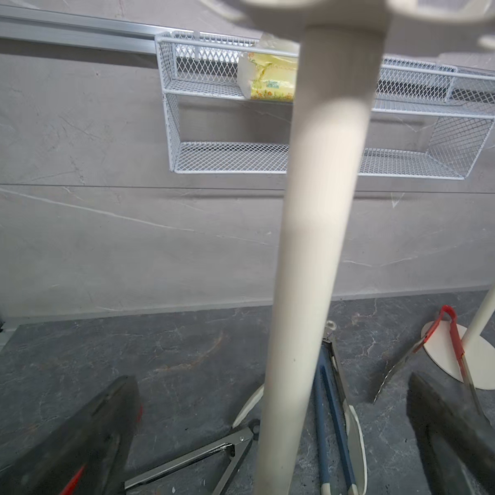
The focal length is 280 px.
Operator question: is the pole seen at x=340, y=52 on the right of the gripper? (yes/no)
Yes

